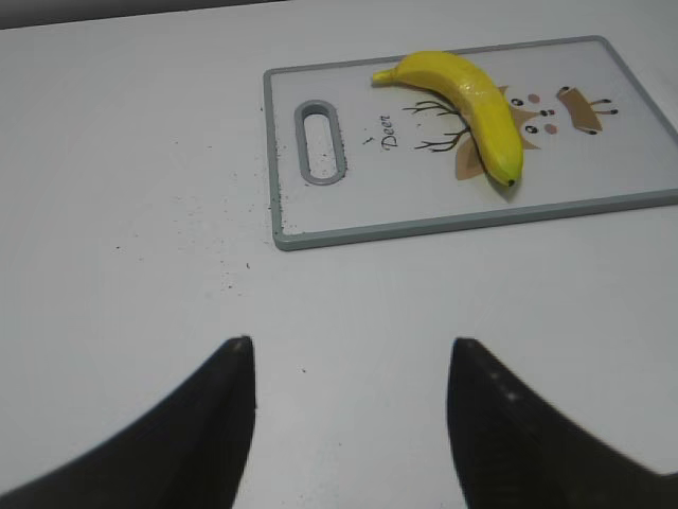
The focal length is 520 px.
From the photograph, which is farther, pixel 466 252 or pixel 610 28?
pixel 610 28

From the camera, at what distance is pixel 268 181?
461 mm

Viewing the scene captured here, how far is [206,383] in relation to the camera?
0.309ft

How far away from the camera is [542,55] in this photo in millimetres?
532

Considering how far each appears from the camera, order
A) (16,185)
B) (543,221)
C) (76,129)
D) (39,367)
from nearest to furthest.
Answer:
(39,367) < (543,221) < (16,185) < (76,129)

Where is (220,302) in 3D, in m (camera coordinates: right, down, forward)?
(-0.090, 0.047, 0.391)

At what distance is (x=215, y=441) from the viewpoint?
0.089m

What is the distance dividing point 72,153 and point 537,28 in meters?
0.494

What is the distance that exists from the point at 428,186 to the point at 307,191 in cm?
10.3

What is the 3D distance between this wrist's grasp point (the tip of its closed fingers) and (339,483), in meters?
0.222

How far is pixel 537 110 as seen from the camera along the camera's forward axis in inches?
19.06

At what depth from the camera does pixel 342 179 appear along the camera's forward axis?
450mm

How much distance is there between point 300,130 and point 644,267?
0.999 ft

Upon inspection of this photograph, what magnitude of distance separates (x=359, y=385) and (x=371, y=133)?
239 millimetres

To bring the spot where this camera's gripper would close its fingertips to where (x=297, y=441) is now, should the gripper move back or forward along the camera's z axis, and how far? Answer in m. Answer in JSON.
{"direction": "forward", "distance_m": 0.207}

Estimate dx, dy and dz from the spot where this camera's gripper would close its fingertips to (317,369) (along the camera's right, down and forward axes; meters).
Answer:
(-0.019, 0.056, 0.234)

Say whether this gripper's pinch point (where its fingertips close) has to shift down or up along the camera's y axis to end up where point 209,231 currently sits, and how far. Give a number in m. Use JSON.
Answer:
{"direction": "up", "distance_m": 0.039}

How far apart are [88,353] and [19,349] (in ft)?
0.173

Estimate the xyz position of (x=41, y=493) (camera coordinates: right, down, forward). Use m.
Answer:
(-0.036, 0.030, 0.062)

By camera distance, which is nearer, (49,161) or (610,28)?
(49,161)

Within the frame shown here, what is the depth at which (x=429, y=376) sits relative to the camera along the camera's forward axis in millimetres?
346

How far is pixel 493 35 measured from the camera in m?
0.564

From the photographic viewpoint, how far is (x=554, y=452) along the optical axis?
75mm

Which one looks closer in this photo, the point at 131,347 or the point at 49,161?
the point at 131,347

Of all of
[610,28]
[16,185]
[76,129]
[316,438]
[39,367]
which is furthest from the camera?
[610,28]

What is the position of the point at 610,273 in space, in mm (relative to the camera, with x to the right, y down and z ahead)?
(197, 24, 384)

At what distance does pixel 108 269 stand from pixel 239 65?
27.0 centimetres
